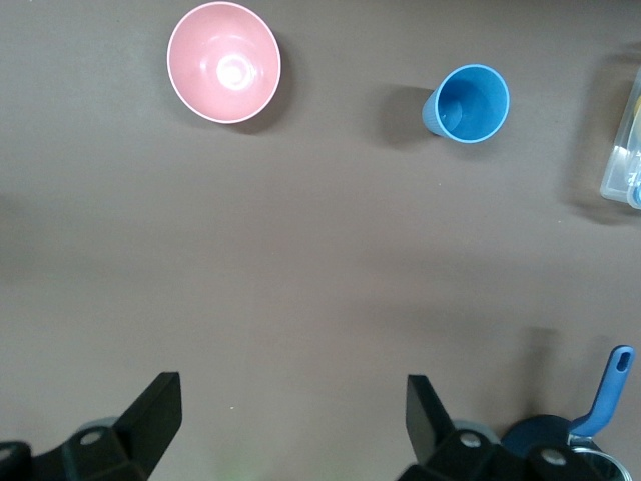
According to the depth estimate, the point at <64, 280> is 22.6 inches from the camera.
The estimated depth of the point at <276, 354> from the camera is 23.9 inches.
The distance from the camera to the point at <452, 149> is 21.3 inches.
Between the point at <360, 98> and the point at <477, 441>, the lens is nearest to the point at <477, 441>.
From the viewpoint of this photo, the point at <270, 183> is 21.5 inches away.
